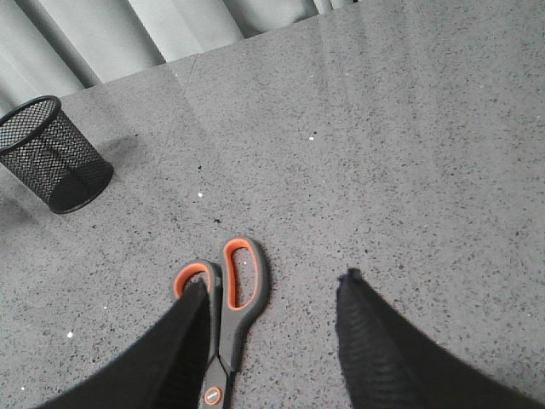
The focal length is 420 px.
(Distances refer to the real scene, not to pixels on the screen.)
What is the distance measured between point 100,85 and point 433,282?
0.604 meters

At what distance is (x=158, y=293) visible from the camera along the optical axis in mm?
336

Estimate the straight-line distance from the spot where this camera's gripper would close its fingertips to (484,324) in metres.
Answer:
0.171

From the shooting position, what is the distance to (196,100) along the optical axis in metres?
0.531

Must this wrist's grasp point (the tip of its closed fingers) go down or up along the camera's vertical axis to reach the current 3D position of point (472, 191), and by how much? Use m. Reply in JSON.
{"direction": "up", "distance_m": 0.035}

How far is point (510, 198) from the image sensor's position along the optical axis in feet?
0.924

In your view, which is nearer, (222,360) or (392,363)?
(392,363)

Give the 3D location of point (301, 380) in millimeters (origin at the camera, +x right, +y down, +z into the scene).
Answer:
(16, 110, 250)

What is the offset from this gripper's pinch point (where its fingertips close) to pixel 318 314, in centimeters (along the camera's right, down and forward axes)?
(2.7, 4.7, 15.8)

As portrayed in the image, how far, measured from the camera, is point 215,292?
0.997 feet

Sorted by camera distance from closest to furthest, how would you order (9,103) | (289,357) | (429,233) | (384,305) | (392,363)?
1. (392,363)
2. (384,305)
3. (289,357)
4. (429,233)
5. (9,103)

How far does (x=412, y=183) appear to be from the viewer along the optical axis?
1.049 ft

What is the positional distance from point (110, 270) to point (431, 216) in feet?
0.897

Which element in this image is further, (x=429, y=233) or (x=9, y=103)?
(x=9, y=103)

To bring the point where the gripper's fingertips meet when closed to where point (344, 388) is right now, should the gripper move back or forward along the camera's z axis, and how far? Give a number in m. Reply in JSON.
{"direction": "forward", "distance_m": 0.122}

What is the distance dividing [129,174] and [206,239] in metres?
0.165

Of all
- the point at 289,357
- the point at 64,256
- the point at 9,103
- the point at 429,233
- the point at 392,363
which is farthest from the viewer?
the point at 9,103

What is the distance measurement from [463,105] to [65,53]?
1.992 feet

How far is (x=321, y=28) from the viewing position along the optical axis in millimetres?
542

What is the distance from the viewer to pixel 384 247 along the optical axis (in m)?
0.290

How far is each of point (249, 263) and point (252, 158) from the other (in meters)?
0.126

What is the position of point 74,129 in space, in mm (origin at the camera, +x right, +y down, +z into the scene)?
(-215, -71, 450)

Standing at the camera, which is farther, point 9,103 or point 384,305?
point 9,103

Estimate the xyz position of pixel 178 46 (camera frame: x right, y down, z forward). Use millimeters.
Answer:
(-145, -221, 622)

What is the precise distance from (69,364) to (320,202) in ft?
0.752

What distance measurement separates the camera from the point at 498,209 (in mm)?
280

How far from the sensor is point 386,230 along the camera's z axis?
30.0cm
